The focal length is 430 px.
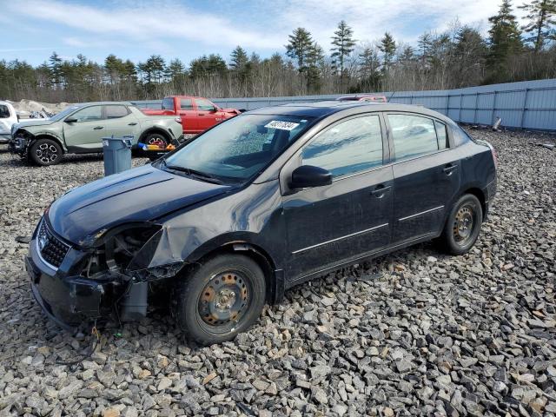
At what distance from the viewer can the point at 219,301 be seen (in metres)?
3.04

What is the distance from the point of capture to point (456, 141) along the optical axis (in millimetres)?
4566

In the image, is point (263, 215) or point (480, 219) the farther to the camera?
point (480, 219)

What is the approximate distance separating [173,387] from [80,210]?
1421mm

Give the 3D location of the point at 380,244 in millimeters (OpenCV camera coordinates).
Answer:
(931, 326, 3900)

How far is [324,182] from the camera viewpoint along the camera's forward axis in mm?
3195

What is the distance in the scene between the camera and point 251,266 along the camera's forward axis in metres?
3.11

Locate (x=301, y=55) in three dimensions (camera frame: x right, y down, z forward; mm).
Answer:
(3132, -20860, 58688)

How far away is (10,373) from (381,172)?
3.16 m

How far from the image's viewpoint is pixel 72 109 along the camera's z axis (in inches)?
476

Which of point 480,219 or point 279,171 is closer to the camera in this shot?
point 279,171

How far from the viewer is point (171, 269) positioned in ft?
9.14

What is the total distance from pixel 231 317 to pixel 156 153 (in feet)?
29.6

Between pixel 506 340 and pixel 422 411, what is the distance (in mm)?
1105

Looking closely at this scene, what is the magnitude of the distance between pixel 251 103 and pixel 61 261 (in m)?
34.5

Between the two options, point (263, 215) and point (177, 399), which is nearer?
point (177, 399)

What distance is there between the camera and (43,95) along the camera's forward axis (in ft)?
204

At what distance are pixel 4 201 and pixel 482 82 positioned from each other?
38631 millimetres

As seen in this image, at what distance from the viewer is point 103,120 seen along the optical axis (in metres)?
12.2

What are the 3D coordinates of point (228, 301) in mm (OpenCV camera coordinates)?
(-351, 662, 3088)

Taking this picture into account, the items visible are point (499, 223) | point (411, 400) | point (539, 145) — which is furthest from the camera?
point (539, 145)

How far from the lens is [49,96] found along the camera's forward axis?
2419 inches

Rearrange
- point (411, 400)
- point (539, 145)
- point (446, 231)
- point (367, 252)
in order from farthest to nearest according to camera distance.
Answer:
point (539, 145) > point (446, 231) > point (367, 252) > point (411, 400)
